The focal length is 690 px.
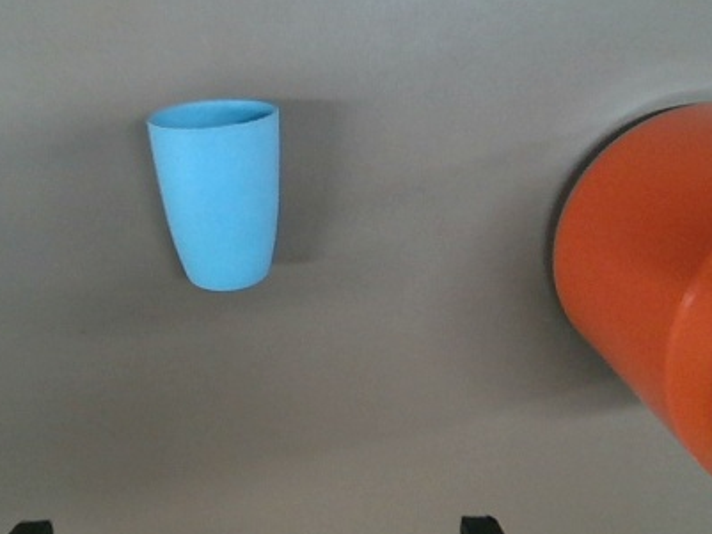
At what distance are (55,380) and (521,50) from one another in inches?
15.46

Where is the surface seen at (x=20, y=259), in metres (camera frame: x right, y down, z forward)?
(-0.232, -0.005, 0.458)

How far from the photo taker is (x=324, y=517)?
542 millimetres

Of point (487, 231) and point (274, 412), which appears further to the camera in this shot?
point (274, 412)

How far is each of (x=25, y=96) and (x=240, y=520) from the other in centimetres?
35.3

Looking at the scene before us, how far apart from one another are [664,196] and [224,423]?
0.332m

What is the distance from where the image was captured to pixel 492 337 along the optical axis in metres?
0.495

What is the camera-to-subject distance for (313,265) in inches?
18.54

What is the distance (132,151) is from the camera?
43.8 centimetres

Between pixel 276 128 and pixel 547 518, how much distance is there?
1.235 feet

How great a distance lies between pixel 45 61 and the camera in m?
0.416

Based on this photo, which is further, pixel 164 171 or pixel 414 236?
pixel 414 236

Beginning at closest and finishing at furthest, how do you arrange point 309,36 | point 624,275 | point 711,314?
point 711,314 → point 624,275 → point 309,36

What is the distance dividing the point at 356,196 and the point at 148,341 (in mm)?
182

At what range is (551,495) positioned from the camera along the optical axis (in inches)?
21.41

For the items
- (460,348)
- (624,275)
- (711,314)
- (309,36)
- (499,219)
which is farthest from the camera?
(460,348)

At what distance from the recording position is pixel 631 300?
1.176 ft

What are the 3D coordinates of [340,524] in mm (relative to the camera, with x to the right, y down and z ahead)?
(-13, 206, 545)

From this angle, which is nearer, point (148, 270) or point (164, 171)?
point (164, 171)

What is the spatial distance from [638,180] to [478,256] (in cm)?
11.8

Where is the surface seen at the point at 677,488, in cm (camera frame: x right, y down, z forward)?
(24.9, 17.2, 54.6)

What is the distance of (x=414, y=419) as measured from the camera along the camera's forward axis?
1.689 ft

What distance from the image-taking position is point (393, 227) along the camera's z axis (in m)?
0.465
